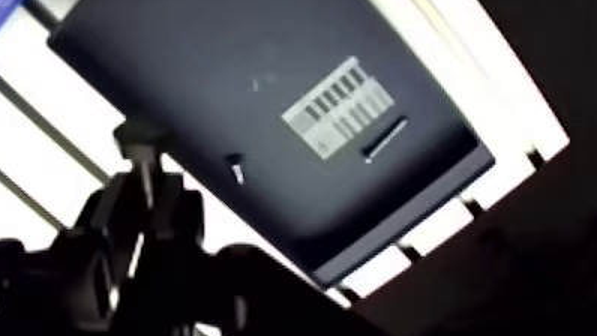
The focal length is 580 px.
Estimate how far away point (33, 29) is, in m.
0.292
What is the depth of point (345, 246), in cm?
32.9
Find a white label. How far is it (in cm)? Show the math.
Location: (347, 101)
Edge pixels: (303, 138), (374, 78)
Size in pixels = sqrt((374 - 303)^2 + (138 - 78)^2) = 93 px
Physical size ≈ 5.0 cm
Distance = focal length * physical size / size in pixels = 580 * 5.0 / 93 = 31.2 cm
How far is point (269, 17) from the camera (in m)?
0.283
